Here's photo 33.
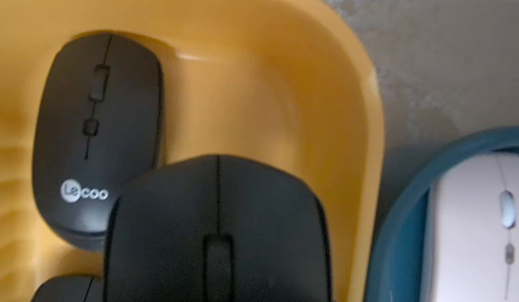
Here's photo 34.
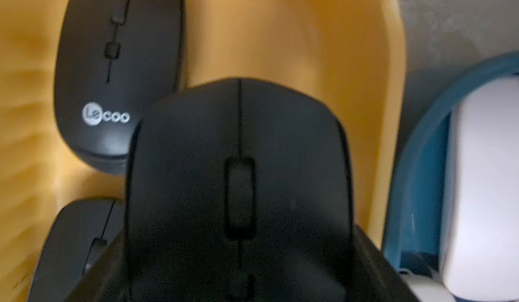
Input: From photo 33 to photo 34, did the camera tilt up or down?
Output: down
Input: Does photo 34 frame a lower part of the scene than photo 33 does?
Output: yes
